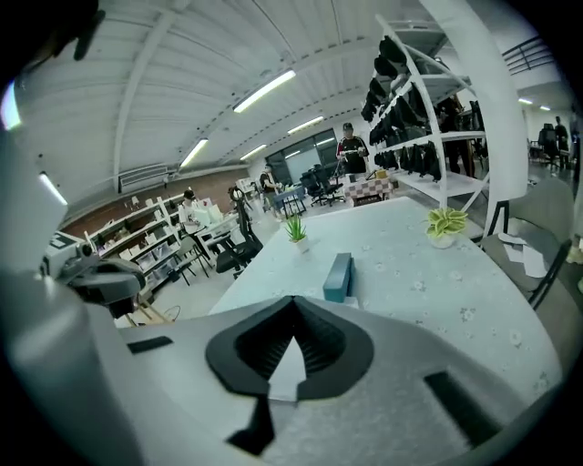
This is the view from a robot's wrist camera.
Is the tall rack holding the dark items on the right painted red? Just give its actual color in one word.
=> White
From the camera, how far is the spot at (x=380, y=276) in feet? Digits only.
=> 0.8
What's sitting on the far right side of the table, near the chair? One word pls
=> Plant
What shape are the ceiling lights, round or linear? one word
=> Linear
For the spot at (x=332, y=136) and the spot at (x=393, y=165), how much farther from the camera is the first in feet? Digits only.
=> 9.5
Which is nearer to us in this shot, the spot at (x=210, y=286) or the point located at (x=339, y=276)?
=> point located at (x=339, y=276)
